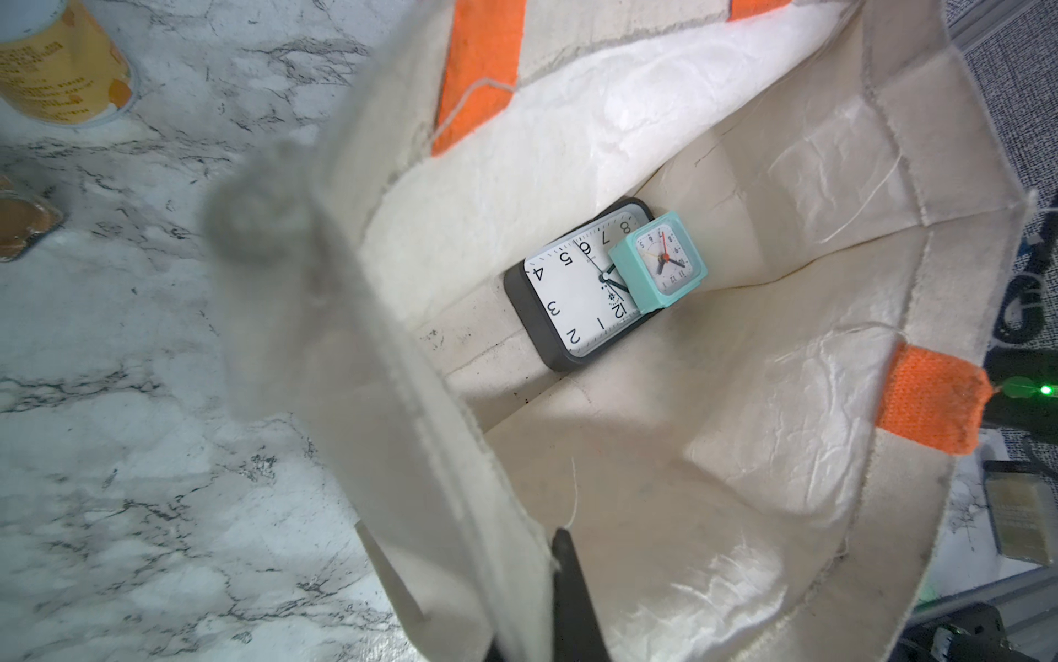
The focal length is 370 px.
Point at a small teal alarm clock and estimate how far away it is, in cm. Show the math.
Pixel: (656, 256)
Edges: (639, 227), (678, 299)
Size in pixels = √((678 - 639)² + (299 - 227)²) = 82 px
Actual size ≈ 6.2 cm
Depth = focal length × actual size / size in pixels = 370 × 6.2 / 82 = 28.0 cm
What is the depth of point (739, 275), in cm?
29.3
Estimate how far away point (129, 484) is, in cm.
22.5
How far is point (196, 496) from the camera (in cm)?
23.3
